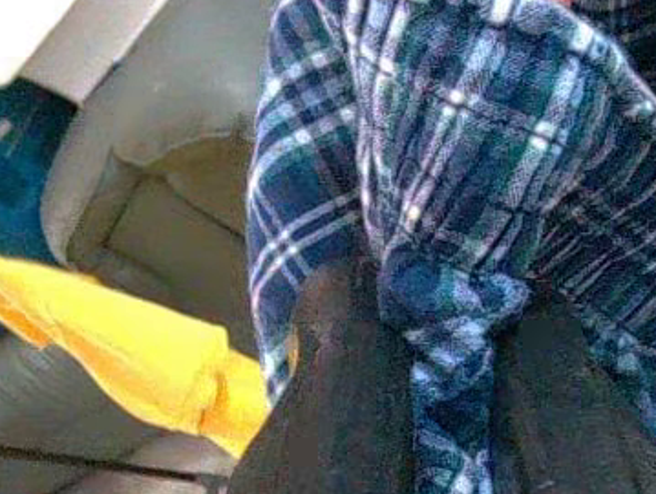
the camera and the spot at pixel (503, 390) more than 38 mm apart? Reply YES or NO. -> YES
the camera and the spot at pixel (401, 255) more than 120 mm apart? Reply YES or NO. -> NO
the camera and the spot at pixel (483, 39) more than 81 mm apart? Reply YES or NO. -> NO
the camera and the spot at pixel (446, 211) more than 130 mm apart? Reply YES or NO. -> NO
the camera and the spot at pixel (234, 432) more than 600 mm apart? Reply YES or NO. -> YES
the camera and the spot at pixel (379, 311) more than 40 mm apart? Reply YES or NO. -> YES
